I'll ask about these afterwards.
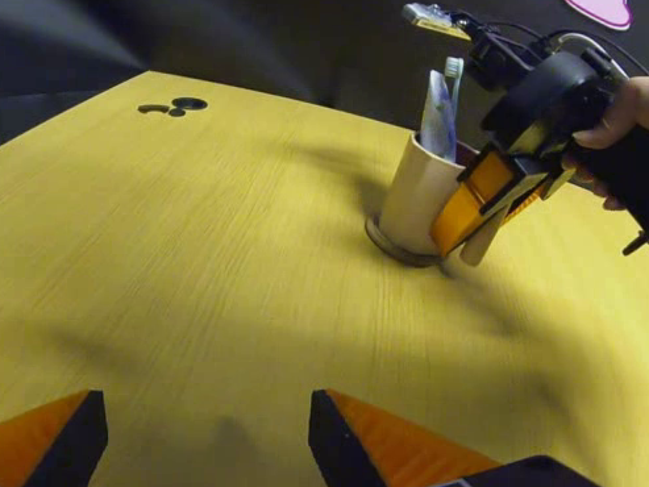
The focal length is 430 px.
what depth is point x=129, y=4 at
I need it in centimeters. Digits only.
50.3
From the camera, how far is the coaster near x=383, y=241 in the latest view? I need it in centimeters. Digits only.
39.9
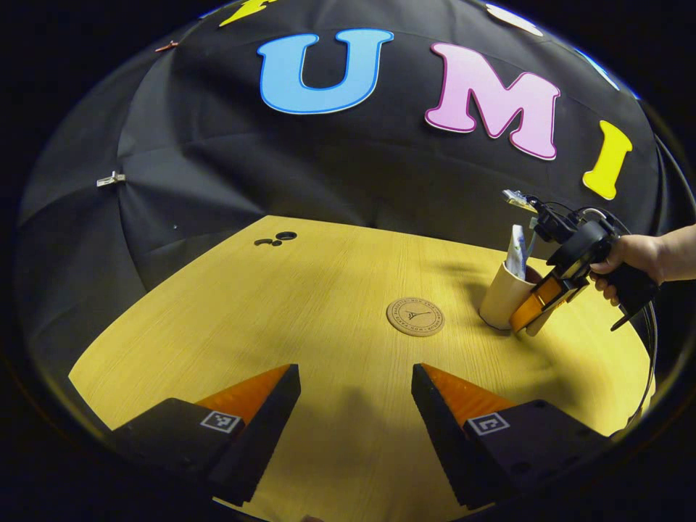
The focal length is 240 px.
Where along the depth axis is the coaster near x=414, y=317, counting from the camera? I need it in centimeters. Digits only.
32.7
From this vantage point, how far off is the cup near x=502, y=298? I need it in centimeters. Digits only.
28.5
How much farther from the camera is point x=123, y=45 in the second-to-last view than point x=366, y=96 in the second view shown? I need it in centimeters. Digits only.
17.8
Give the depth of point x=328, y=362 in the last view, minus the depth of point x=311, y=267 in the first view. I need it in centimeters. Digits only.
-9.7
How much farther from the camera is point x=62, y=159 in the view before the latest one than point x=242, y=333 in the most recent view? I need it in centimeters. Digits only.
9.3
